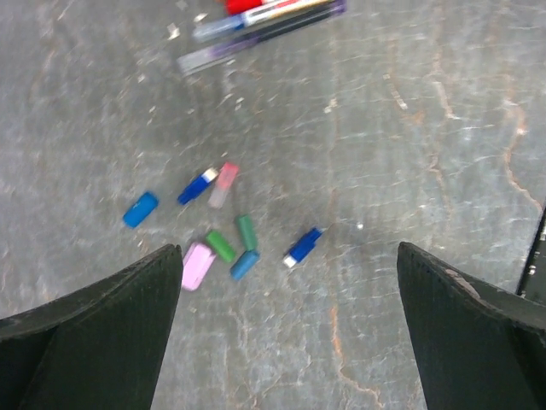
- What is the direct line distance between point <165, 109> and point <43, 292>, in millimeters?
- About 208 millimeters
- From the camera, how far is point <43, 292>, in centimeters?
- About 35.5 centimeters
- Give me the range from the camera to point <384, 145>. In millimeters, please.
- About 315 millimeters
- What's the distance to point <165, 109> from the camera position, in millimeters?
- About 318 millimeters
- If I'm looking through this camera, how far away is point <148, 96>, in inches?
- About 12.4 inches
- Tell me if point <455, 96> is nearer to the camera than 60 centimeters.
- Yes
